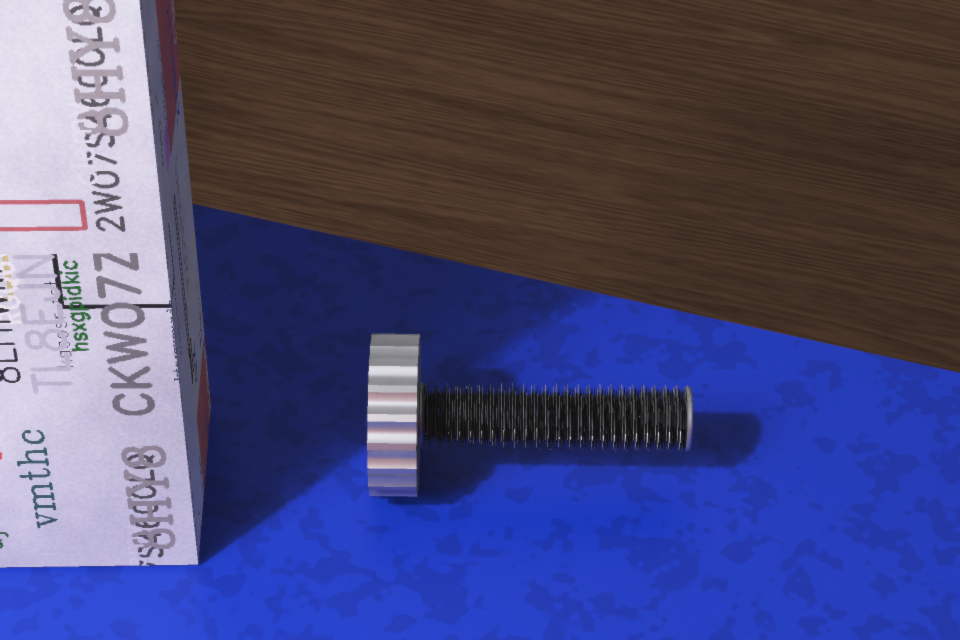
<question>Depth-wise, which is further back, the bolt at pixel <499, 416> or the spot at pixel <757, 54>?</question>
<answer>spot at pixel <757, 54></answer>
<question>Depth-wise, which is further back, the spot at pixel <28, 150> or the spot at pixel <205, 273>?</question>
<answer>spot at pixel <205, 273></answer>
<question>Depth-wise, which is further back, the spot at pixel <489, 213> or the spot at pixel <93, 581>?</question>
<answer>spot at pixel <489, 213></answer>
